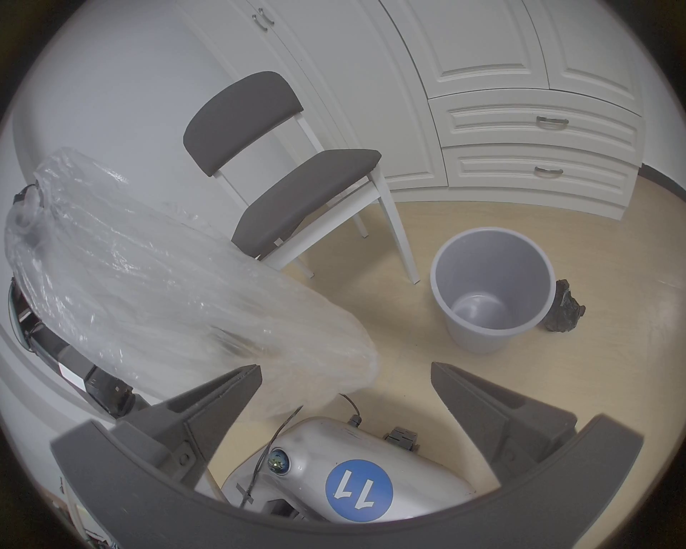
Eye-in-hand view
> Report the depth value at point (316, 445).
about 228 mm
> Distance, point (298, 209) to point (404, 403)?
about 519 mm
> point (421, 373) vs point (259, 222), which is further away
point (421, 373)
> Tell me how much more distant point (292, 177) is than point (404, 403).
about 86 mm
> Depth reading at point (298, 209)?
about 314 mm
